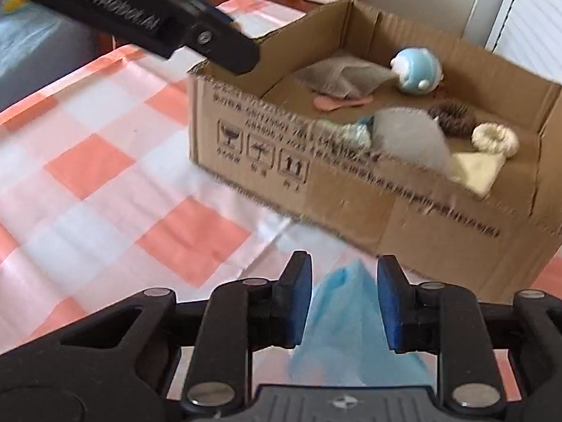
1. Which of the cream scrunchie or the round blue toy would a wiper moving upward from the image's bottom border reach sooner?
The cream scrunchie.
2. Calling sorted(objects, key=lambda o: o.y) on pixel coordinates with y pointing down, which is last, the cream scrunchie or the round blue toy?
The cream scrunchie.
